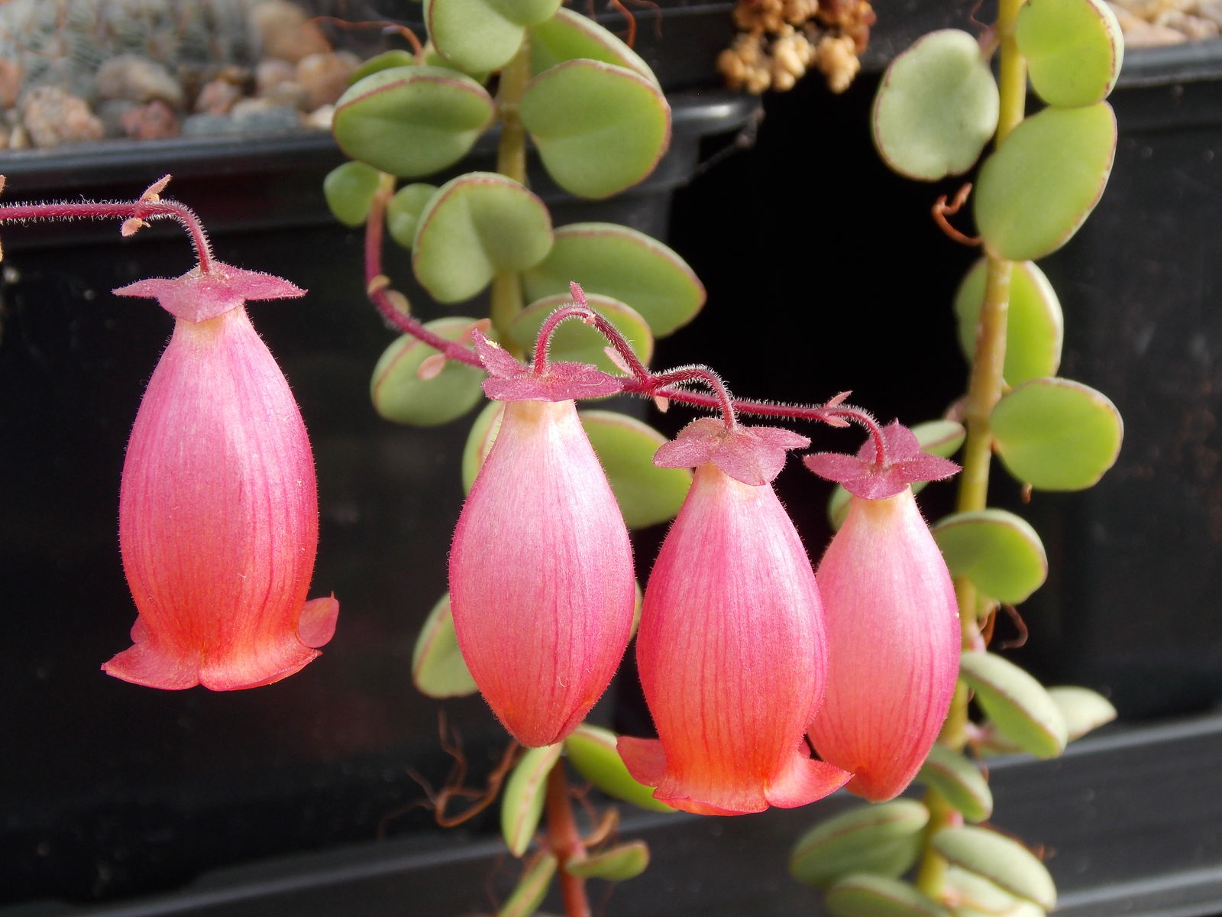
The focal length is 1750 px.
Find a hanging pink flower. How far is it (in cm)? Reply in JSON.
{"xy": [219, 500], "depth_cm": 8.9}
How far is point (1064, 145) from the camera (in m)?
0.106
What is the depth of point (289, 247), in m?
0.125
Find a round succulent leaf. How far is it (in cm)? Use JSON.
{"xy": [620, 274], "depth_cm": 11.2}
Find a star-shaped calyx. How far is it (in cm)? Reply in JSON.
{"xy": [209, 290], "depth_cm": 8.9}
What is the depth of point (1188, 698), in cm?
15.6
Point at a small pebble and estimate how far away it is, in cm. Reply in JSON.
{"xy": [138, 81], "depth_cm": 13.1}
